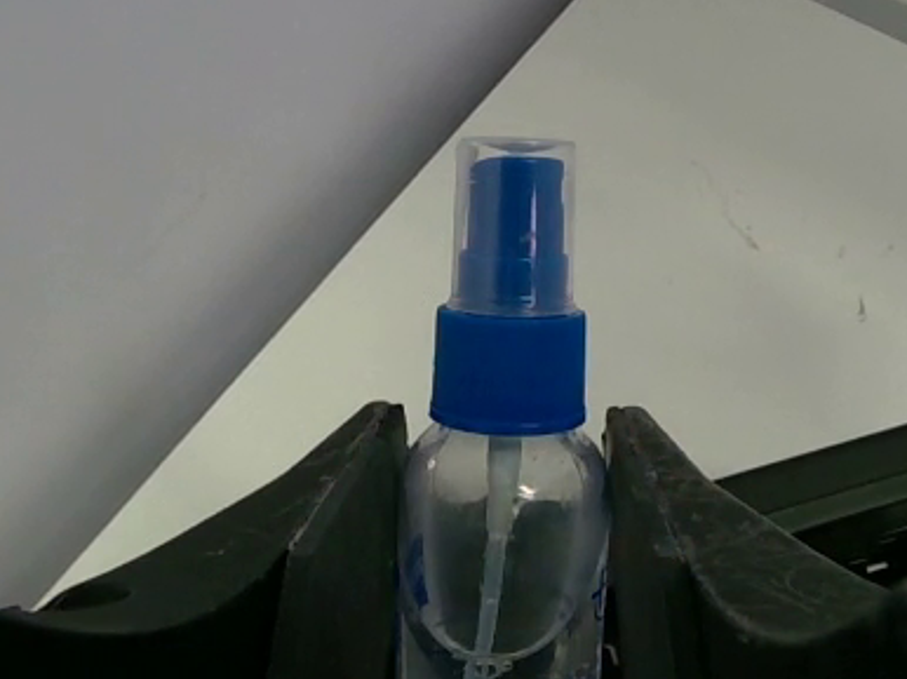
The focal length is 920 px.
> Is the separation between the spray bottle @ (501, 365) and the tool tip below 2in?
yes
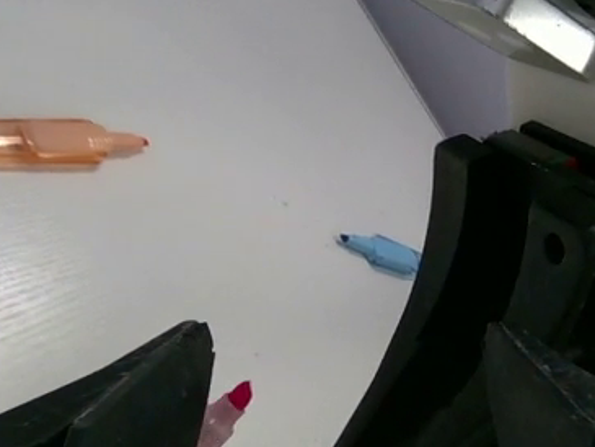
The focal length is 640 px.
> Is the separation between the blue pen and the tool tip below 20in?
yes
